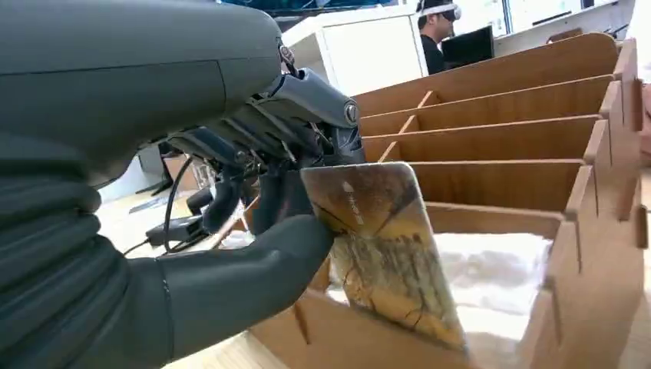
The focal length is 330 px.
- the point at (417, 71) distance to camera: 0.505 m
